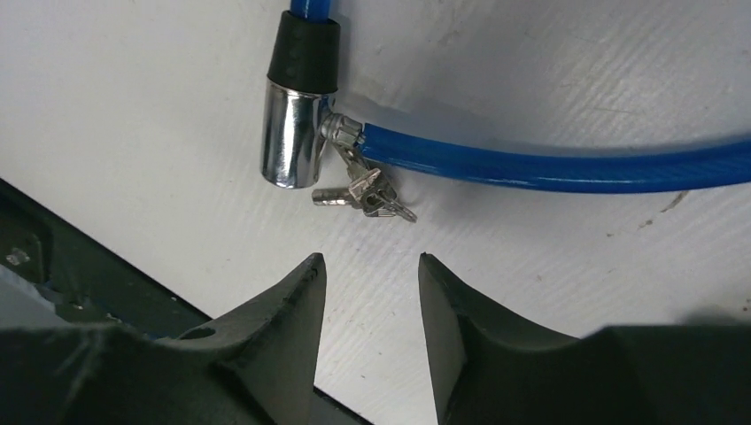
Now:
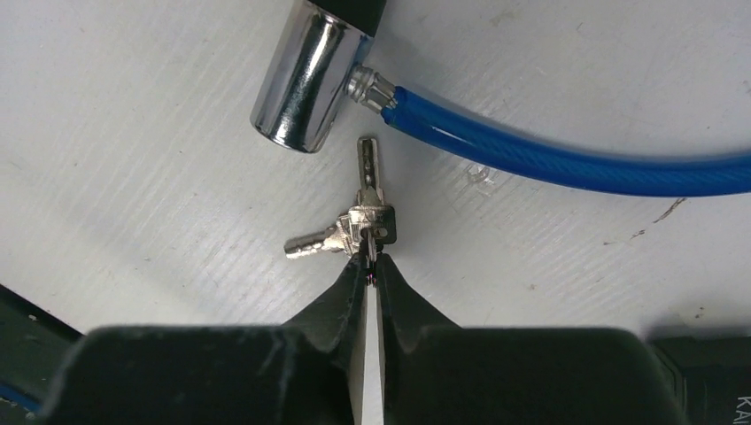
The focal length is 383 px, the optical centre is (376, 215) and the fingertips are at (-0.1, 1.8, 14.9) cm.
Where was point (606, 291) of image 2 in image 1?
[622, 281]
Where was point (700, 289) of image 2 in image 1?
[742, 279]
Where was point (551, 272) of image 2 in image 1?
[555, 264]
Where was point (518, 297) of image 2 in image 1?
[526, 287]
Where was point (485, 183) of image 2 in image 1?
[466, 187]
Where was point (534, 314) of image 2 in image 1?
[548, 303]
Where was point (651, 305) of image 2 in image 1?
[679, 295]
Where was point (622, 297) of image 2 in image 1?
[642, 287]
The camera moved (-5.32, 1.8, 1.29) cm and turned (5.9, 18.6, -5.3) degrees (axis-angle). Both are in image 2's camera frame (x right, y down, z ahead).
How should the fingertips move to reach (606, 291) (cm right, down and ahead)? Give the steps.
In image 1: (622, 281)
Lens distortion: small
With the camera's turn undone = (622, 281) rotated by (-5.9, -18.6, 5.3) degrees = (468, 326)
Shift in x = 468 - 606 = -138 px
Pixels from centre = 468 - 376 = 92 px
Depth = (focal length * move right - pixels from centre * move ahead) / shift = (383 * (-5.32) - 92 * 1.29) / (-138) = (-2037.56 - 118.68) / (-138) = -2156.24 / (-138) = 15.6 cm
Right of the camera = (x - centre x) * depth / focal length = (606 - 376) * 15.6 / 383 = 9.4 cm
Down from the camera = (y - centre y) * depth / focal length = (291 - 215) * 15.6 / 383 = 3.1 cm
Offset = (right, down, depth) - fingertips = (9.4, 3.1, 15.6) - (-0.1, 1.8, 14.9) = (9.5, 1.3, 0.7) cm
If I closed now, would that point be between the fingertips? no
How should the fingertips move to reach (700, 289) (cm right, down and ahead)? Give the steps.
In image 1: (742, 279)
Lens distortion: small
With the camera's turn undone = (742, 279) rotated by (-5.9, -18.6, 5.3) degrees = (554, 326)
Shift in x = 554 - 700 = -146 px
Pixels from centre = 554 - 376 = 178 px
Depth = (focal length * move right - pixels from centre * move ahead) / shift = (383 * (-5.32) - 178 * 1.29) / (-146) = (-2037.56 - 229.62) / (-146) = -2267.18 / (-146) = 15.5 cm
Right of the camera ≈ 13.3 cm
Down from the camera ≈ 3.0 cm
Offset = (right, down, depth) - fingertips = (13.3, 3.0, 15.5) - (-0.1, 1.8, 14.9) = (13.4, 1.2, 0.6) cm
If I closed now, would that point be between the fingertips? no
